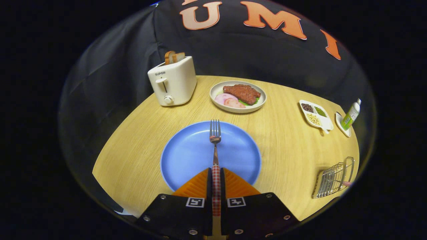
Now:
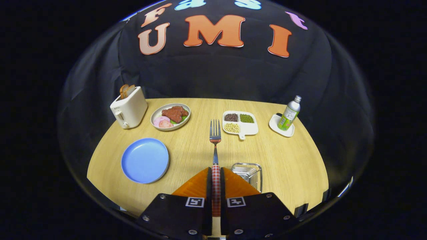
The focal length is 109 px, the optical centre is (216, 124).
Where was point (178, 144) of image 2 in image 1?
[259, 134]
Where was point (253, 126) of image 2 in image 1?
[328, 121]
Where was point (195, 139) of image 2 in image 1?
[280, 129]
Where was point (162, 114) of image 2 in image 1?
[225, 91]
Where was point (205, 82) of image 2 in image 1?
[268, 65]
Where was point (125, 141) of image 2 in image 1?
[166, 124]
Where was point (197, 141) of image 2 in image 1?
[283, 133]
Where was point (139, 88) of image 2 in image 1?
[190, 57]
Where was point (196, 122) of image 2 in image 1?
[273, 107]
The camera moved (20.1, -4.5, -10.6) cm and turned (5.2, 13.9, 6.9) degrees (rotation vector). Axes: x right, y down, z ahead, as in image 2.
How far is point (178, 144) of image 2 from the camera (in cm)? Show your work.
Match in image 1: (259, 134)
Lens distortion: too large to triangulate
Estimated depth ≈ 40.0 cm
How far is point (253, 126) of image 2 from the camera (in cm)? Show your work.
Match in image 1: (328, 121)
Lens distortion: too large to triangulate
Estimated depth ≈ 45.9 cm
